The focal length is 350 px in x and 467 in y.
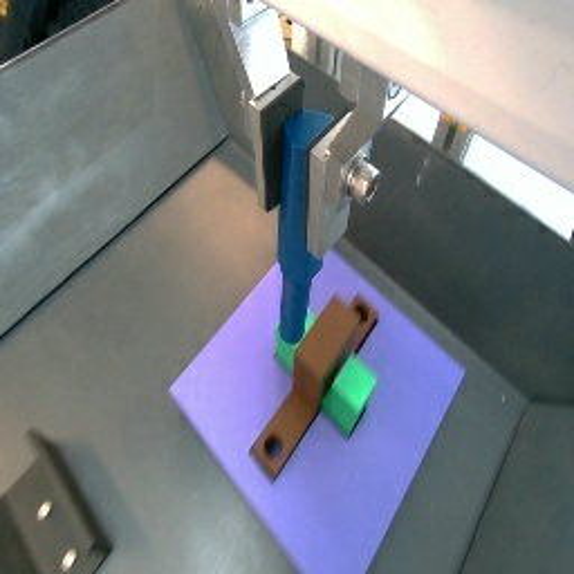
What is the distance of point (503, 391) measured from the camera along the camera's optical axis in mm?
428

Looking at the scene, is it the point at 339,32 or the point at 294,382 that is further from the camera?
the point at 294,382

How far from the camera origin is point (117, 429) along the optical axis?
408mm

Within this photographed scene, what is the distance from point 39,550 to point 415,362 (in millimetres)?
419

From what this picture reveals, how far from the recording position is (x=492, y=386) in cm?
43.1

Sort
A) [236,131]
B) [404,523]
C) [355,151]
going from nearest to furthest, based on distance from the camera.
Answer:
1. [355,151]
2. [404,523]
3. [236,131]

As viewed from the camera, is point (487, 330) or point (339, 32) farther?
point (487, 330)

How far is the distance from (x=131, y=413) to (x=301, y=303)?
0.316 metres

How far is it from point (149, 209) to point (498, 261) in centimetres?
48.4

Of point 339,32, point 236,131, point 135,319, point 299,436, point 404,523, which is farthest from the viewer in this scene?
point 236,131

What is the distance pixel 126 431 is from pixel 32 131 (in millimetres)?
327

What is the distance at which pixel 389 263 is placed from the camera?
19.24 inches

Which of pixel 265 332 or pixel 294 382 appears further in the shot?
pixel 265 332

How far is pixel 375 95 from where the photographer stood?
0.311 ft

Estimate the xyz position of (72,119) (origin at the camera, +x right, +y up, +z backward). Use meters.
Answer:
(-0.293, 0.177, -0.489)

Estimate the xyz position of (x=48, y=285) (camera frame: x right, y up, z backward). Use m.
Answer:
(-0.320, 0.001, -0.478)

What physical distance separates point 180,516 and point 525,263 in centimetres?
42.2

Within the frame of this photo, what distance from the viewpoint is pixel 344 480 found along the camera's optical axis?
335mm

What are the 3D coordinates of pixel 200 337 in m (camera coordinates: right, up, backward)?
(-0.104, -0.050, -0.457)

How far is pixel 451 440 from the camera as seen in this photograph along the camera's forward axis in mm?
404

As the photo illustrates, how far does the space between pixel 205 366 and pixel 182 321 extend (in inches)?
3.98

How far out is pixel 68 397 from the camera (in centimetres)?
42.3

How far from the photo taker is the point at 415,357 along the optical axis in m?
0.388
